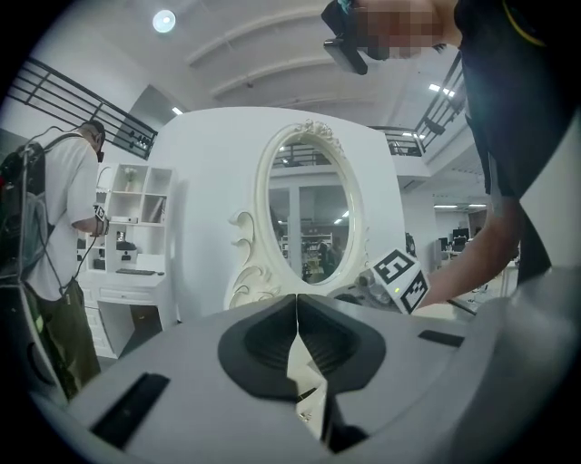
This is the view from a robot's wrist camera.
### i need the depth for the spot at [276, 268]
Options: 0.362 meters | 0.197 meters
0.362 meters

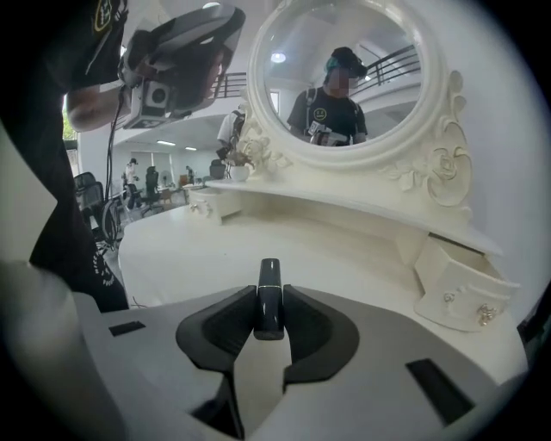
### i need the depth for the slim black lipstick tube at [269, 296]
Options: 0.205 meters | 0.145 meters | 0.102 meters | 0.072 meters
0.102 meters

